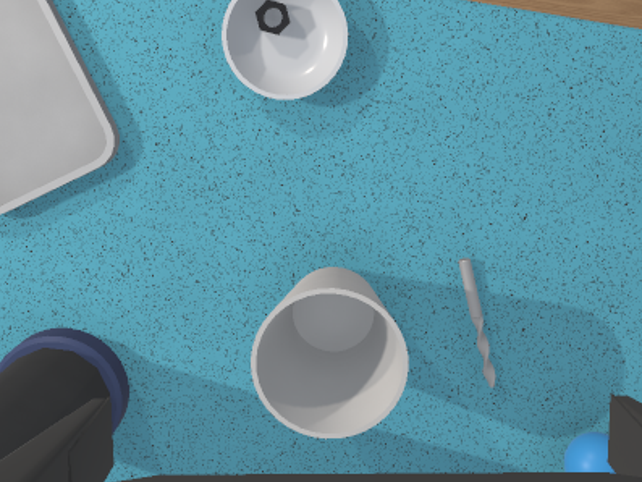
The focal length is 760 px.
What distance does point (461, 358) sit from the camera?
0.53 m

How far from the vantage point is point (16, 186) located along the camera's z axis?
0.51m

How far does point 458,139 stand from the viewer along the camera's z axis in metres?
0.50

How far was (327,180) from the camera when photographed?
1.659 feet

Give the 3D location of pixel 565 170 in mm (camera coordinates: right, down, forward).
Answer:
(161, -46, 498)

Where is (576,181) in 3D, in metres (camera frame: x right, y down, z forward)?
(0.169, -0.039, 0.499)

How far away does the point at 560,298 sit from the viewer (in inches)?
20.34

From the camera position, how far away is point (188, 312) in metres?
0.53

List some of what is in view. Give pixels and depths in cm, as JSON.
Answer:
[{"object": "cup", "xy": [330, 356], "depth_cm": 52.0}, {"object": "bowl", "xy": [296, 46], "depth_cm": 48.3}, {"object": "nut", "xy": [262, 13], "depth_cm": 46.9}, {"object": "ball", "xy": [587, 453], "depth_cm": 50.4}]

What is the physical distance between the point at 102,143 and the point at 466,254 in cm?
25.3

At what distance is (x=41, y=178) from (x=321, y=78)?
0.653 ft

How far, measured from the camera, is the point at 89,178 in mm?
512

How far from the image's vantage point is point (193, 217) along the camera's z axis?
0.52 meters
